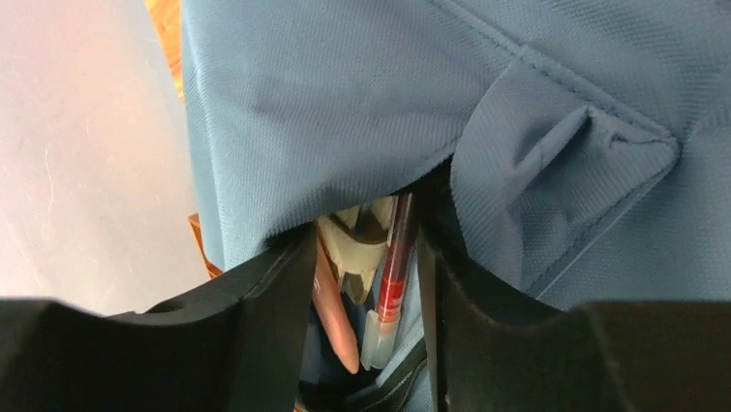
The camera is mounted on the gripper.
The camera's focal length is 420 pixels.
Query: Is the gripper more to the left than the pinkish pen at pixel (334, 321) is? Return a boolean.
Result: false
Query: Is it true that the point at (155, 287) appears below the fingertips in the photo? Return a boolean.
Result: true
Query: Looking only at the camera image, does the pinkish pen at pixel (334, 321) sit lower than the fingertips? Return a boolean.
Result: true
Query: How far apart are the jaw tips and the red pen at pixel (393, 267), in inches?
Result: 0.7
